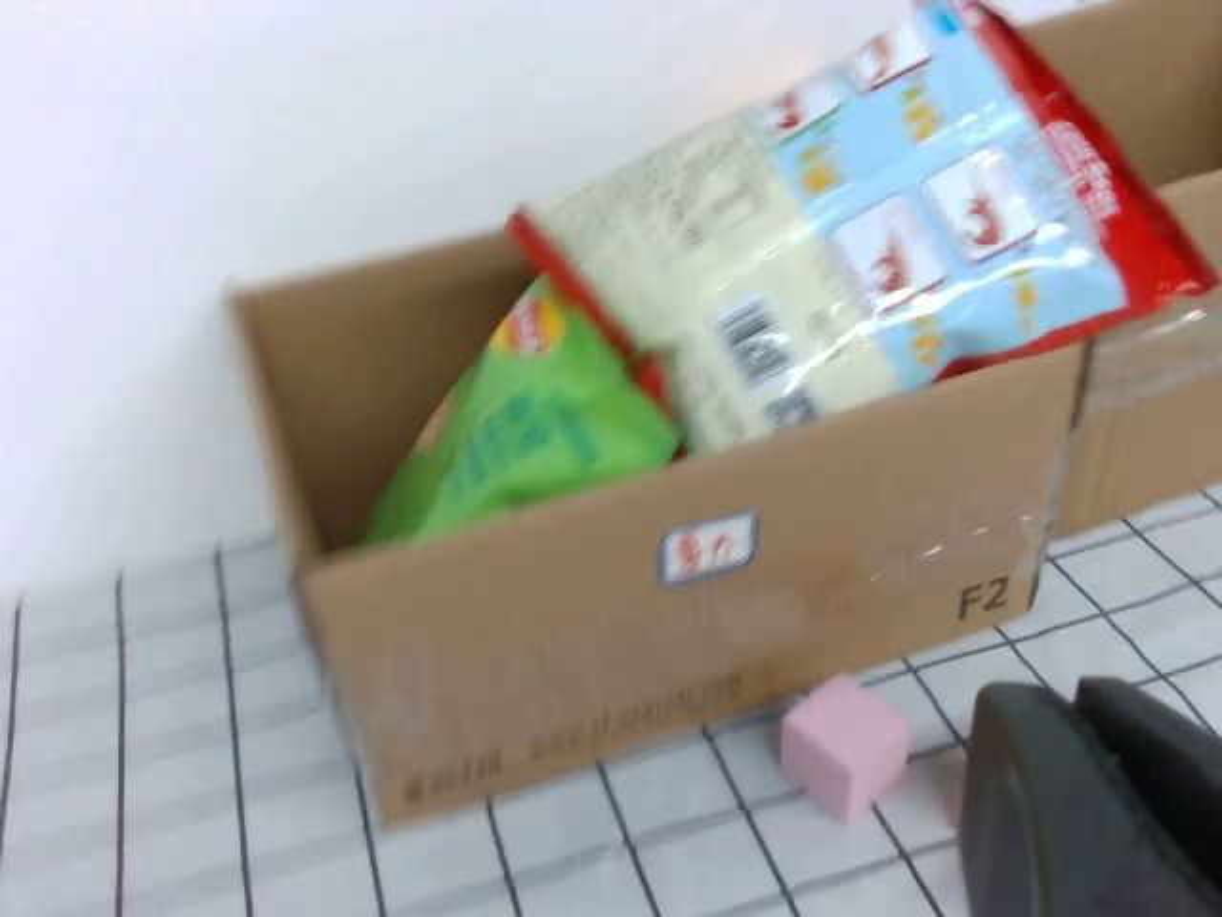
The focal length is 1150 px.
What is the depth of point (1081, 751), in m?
0.094
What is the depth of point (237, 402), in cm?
57.4
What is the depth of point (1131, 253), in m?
0.421
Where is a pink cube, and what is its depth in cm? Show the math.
Position in the image: (844, 747)
Endpoints: (799, 699), (890, 790)
Size in pixels = √((890 - 799)² + (790 - 699)²) = 129 px
Physical size ≈ 4.9 cm
Distance = focal length · physical size / size in pixels = 1150 · 4.9 / 129 = 43.7 cm
